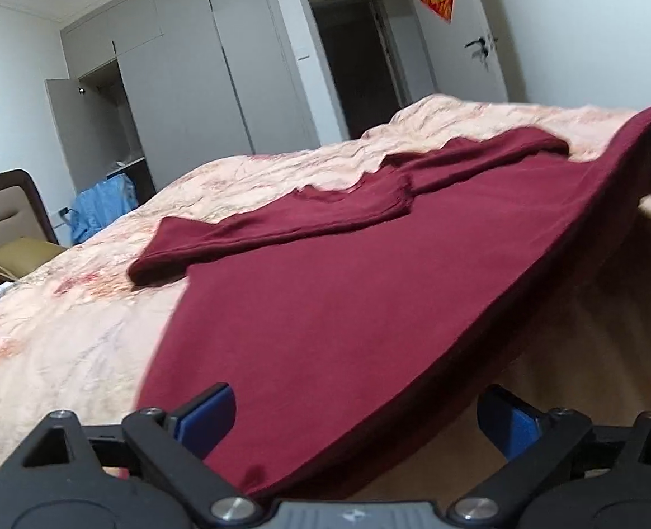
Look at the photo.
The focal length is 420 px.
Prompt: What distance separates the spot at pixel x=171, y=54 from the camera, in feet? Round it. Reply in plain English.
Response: Seen from the camera, the spot at pixel x=171, y=54 lies at a depth of 9 ft.

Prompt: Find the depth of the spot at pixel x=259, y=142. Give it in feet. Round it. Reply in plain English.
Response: The depth of the spot at pixel x=259, y=142 is 10 ft.

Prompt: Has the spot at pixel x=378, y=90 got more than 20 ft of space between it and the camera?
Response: No.

